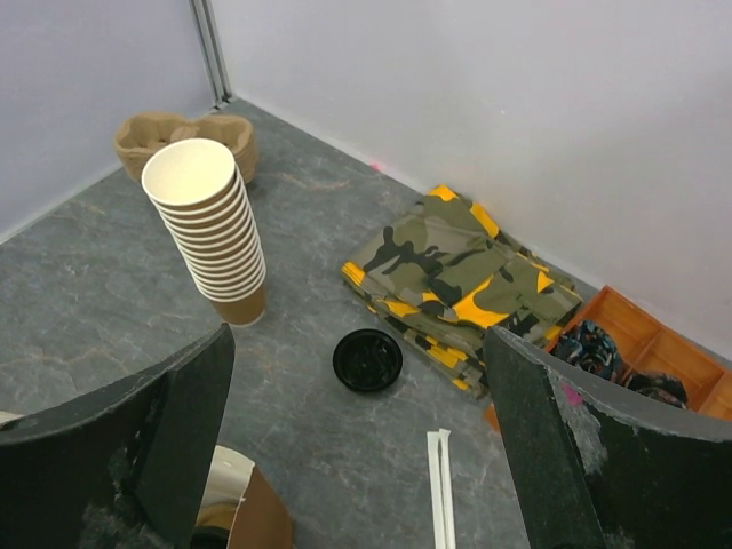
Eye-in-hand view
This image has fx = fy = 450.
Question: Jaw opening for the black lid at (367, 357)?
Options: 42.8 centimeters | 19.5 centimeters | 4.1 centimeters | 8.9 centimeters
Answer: 8.9 centimeters

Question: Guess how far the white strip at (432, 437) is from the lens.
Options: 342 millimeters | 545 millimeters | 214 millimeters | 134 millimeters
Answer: 545 millimeters

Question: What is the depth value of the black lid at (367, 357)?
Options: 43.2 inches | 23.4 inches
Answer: 23.4 inches

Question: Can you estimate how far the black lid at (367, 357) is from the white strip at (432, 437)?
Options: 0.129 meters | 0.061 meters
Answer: 0.129 meters

